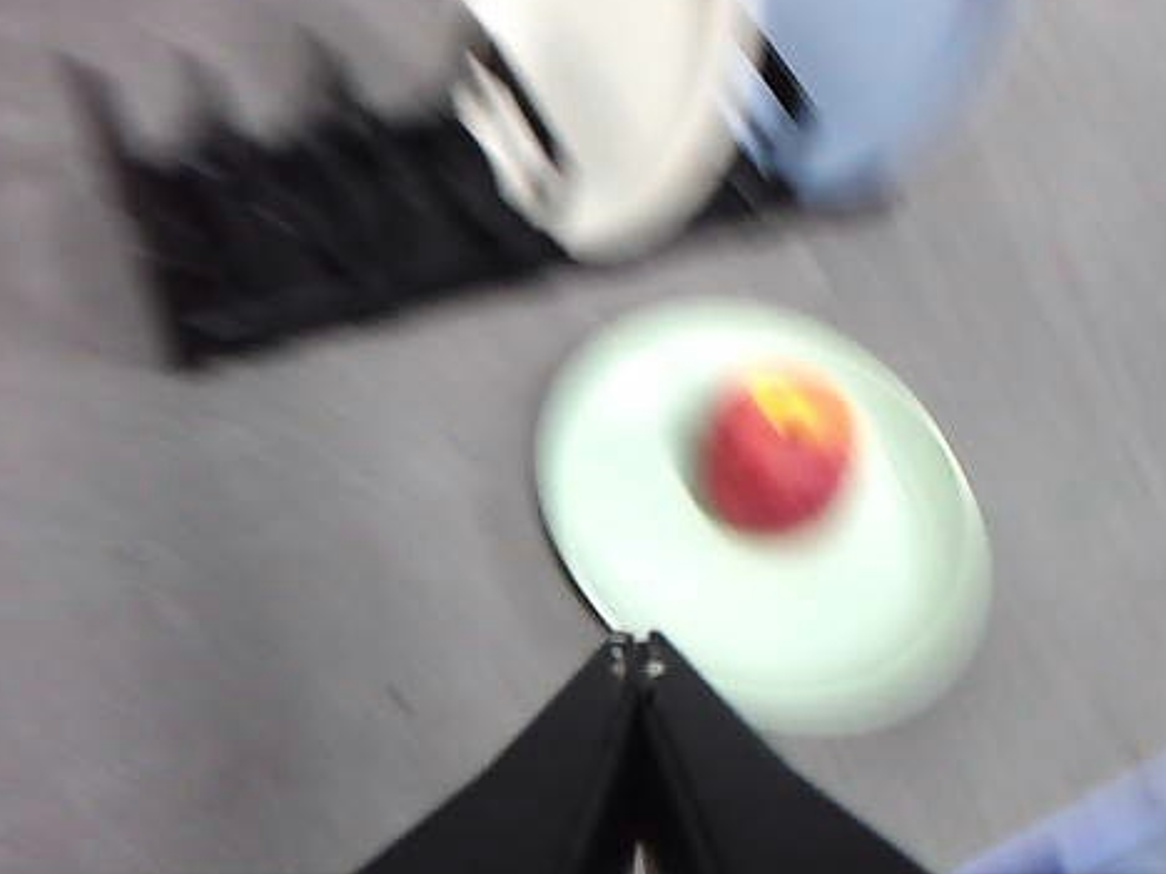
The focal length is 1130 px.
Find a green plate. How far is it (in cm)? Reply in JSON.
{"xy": [835, 626], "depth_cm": 50.2}
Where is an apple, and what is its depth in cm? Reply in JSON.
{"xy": [776, 446], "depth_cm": 48.8}
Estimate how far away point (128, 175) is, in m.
0.525
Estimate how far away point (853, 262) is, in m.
0.632
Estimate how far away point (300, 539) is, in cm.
48.5
